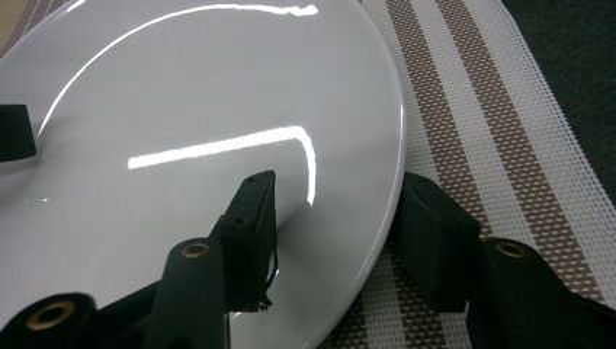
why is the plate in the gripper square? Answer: it's round, not square
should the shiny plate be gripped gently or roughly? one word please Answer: gently
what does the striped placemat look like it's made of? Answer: woven plastic or fabric
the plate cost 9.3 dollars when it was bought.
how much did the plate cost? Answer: the plate cost 9.3 dollars.
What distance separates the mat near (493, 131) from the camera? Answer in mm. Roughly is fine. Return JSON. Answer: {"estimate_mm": 118}
